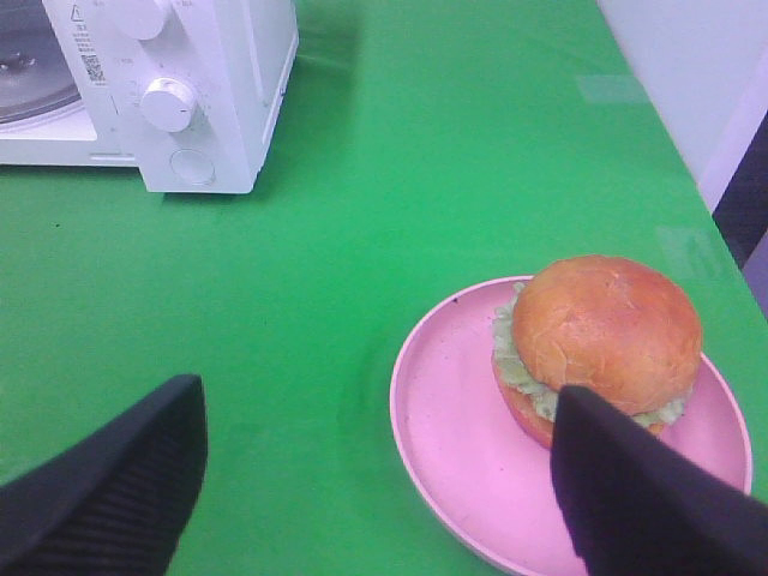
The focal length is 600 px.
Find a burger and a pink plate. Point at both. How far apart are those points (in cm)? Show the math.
Burger: pixel (605, 331), depth ≈ 28.7 cm
Pink plate: pixel (456, 433), depth ≈ 37.0 cm
Offset across the image ≈ 9.4 cm
Depth offset = 37.0 - 28.7 = 8.3 cm
Straight-line distance = sqrt(offset across the image^2 + depth offset^2) = sqrt(9.4^2 + 8.3^2) = 12.5 cm
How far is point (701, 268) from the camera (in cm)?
46.4
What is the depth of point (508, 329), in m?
0.360
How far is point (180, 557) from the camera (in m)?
0.328
